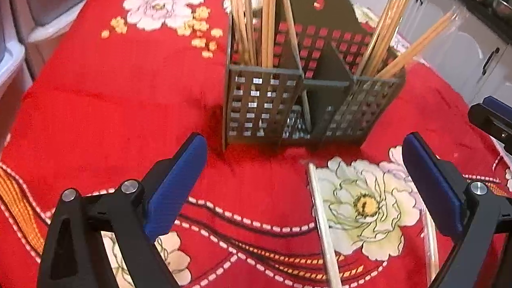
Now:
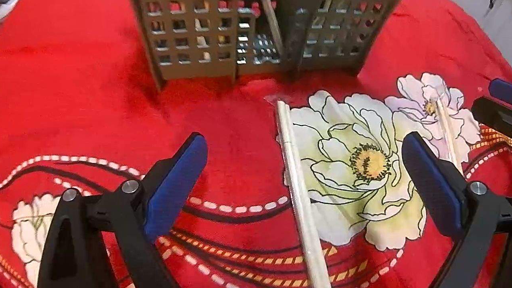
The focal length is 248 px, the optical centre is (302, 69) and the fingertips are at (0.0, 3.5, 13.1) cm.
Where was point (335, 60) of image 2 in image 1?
[347, 136]
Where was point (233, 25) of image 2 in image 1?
[285, 114]
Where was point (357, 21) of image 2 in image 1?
[364, 113]
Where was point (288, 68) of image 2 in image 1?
[315, 141]
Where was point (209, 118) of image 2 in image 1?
[261, 173]
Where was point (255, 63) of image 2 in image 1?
[293, 137]
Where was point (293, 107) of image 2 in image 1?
[318, 167]
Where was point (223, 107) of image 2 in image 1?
[271, 165]
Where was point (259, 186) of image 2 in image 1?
[297, 215]
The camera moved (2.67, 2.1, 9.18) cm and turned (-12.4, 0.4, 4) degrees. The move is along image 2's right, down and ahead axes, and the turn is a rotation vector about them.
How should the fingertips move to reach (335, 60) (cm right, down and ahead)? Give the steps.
In image 1: (347, 136)
Lens distortion: too large to triangulate
Depth ≈ 20.5 cm
Right of the camera = (x - centre x) * depth / focal length = (335 - 302) * 20.5 / 248 = 2.7 cm
Down from the camera = (y - centre y) * depth / focal length = (60 - 69) * 20.5 / 248 = -0.7 cm
From the fingertips = (right, down, depth) - fingertips = (2.7, -0.7, 20.5) - (0.0, 3.5, 13.1) = (2.7, -4.2, 7.4) cm
Would the fingertips close on that exact spot? no
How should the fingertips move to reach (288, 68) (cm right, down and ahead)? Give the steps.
In image 1: (315, 141)
Lens distortion: small
With the camera's turn undone = (315, 141) rotated by (12.4, -0.4, -4) degrees = (316, 84)
Shift in x = 316 - 288 = 28 px
Pixels from centre = 316 - 302 = 14 px
Depth = (focal length * move right - pixels from centre * move ahead) / shift = (248 * 2.67 - 14 * 9.18) / 28 = (662.16 - 128.52) / 28 = 533.64 / 28 = 19.1 cm
Right of the camera = (x - centre x) * depth / focal length = (288 - 302) * 19.1 / 248 = -1.1 cm
Down from the camera = (y - centre y) * depth / focal length = (68 - 69) * 19.1 / 248 = -0.1 cm
From the fingertips = (right, down, depth) - fingertips = (-1.1, -0.1, 19.1) - (0.0, 3.5, 13.1) = (-1.1, -3.6, 6.0) cm
Would the fingertips close on that exact spot? no
